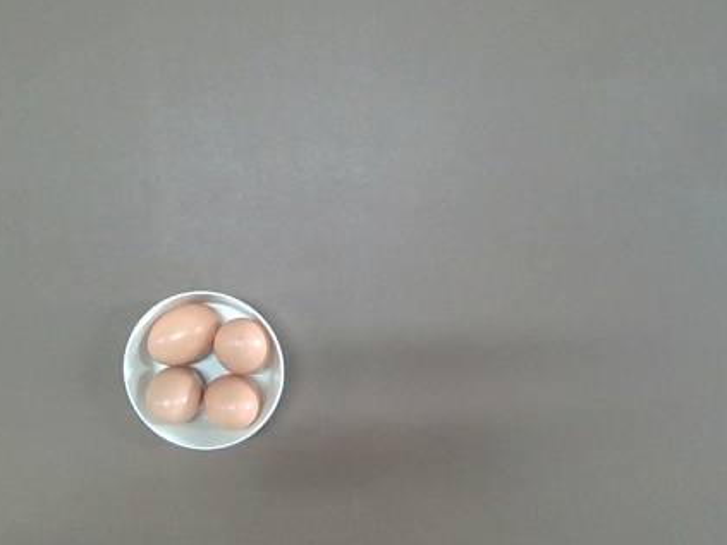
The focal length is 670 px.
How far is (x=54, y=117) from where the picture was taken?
0.510 meters

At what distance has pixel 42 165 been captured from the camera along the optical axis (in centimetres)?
51.1

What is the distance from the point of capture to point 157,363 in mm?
502

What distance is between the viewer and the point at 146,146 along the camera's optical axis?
515 mm

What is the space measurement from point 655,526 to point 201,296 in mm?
419

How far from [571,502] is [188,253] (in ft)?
1.229

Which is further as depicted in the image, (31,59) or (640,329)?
(640,329)

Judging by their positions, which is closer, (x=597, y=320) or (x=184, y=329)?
(x=184, y=329)

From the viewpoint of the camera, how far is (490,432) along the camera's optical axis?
0.542 m

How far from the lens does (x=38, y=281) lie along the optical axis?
0.515 m

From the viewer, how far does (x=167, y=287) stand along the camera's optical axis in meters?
0.521

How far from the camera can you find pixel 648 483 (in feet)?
1.809

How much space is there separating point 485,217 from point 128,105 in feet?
0.953

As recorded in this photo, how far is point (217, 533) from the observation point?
532 millimetres

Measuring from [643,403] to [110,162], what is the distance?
1.535ft

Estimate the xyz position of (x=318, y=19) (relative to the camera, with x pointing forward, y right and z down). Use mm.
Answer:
(519, -35, -190)

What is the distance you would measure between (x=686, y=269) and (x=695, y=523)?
0.214 meters

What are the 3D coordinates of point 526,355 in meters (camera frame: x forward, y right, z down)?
(0.541, 0.131, 0.067)

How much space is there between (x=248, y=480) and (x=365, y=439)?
0.102 meters

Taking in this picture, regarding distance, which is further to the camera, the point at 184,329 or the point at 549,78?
the point at 549,78

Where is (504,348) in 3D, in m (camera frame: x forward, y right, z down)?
(0.540, 0.113, 0.062)
